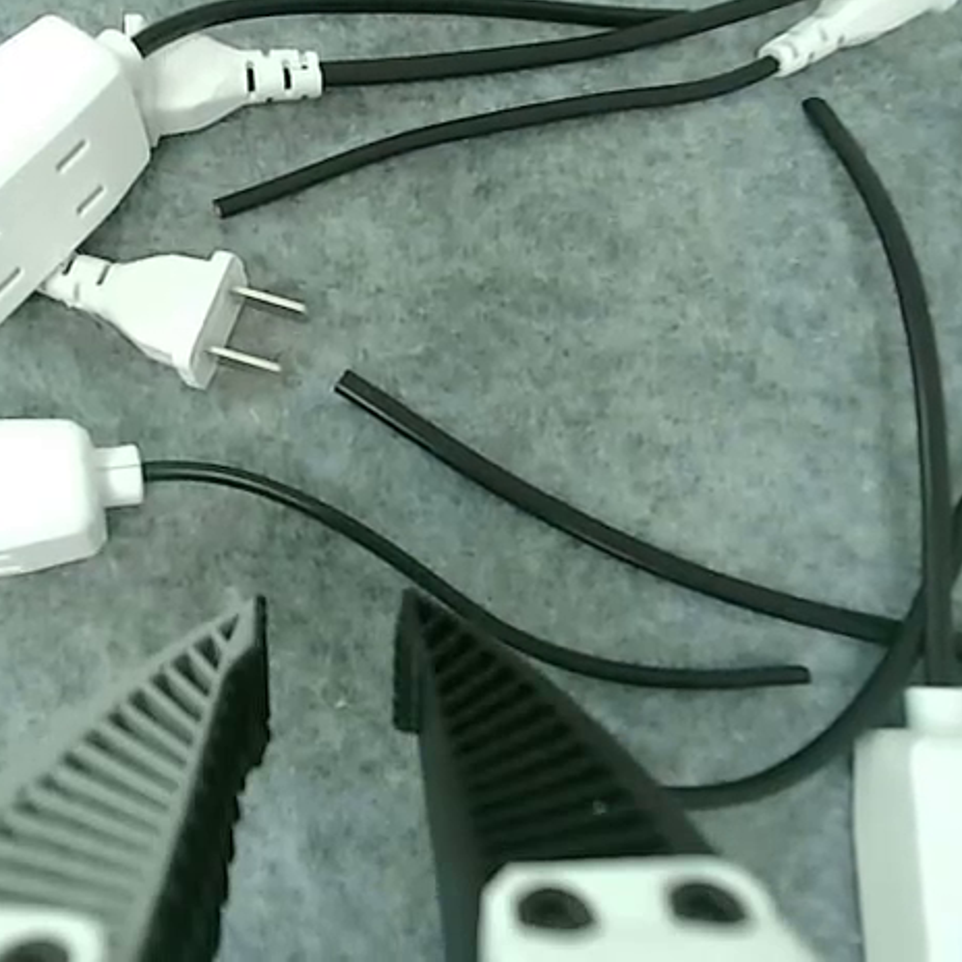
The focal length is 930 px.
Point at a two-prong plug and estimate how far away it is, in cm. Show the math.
Pixel: (177, 303)
Opposite edges: (144, 354), (204, 260)
Size in the image = √((204 − 144)² + (354 − 260)²) = 112 px
True size ≈ 2.1 cm
Distance from the camera = focal length × true size / size in the image = 930 × 2.1 / 112 = 17.4 cm
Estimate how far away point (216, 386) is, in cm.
18.3
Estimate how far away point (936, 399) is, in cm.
18.7
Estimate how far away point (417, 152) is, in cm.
20.1
